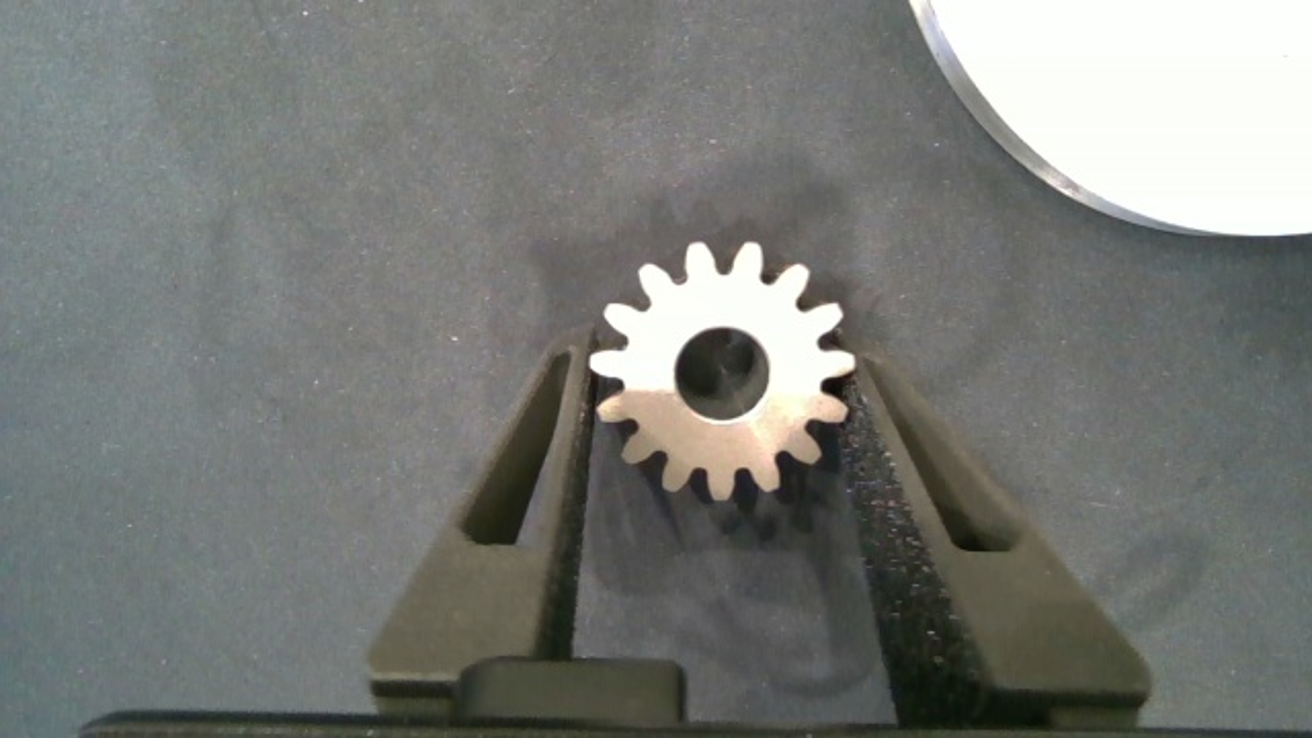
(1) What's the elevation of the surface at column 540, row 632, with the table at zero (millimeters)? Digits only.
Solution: 67
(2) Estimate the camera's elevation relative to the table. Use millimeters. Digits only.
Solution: 130
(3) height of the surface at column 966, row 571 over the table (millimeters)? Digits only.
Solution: 61
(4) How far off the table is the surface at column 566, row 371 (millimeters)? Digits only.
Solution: 18
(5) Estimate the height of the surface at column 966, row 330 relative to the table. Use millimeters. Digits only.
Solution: 0
